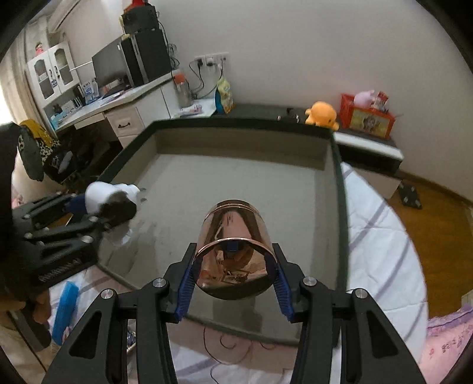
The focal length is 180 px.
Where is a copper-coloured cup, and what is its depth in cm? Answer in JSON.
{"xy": [233, 264], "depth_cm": 9.0}
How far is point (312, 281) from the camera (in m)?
0.073
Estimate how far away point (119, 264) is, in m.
0.169
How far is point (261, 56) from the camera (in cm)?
83.3
